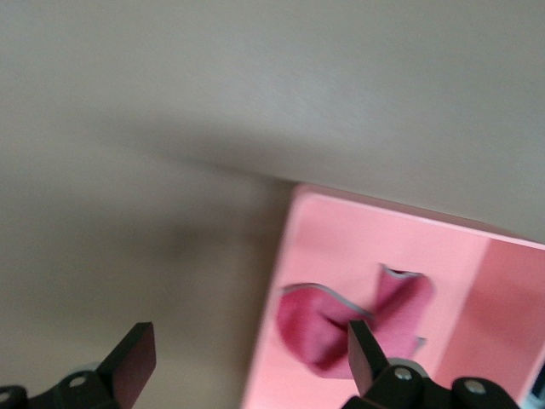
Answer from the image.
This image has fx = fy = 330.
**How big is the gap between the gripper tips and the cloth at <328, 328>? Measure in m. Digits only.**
0.206

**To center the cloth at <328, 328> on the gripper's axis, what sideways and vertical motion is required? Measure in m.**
0.069 right, 0.090 down

